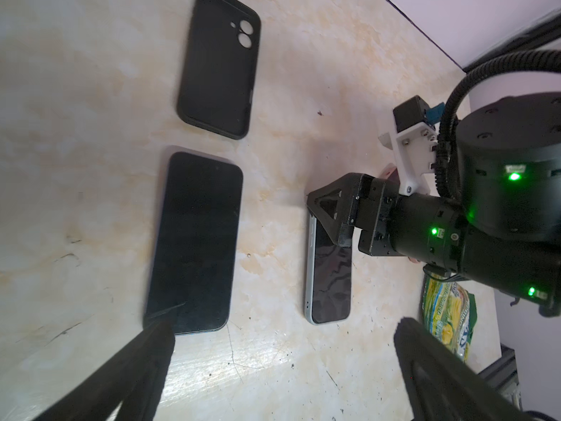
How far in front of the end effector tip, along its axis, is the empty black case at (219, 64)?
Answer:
23 cm
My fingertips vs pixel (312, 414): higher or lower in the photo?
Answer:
higher
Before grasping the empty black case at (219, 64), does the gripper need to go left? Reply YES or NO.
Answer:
YES
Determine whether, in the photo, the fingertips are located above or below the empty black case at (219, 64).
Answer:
below
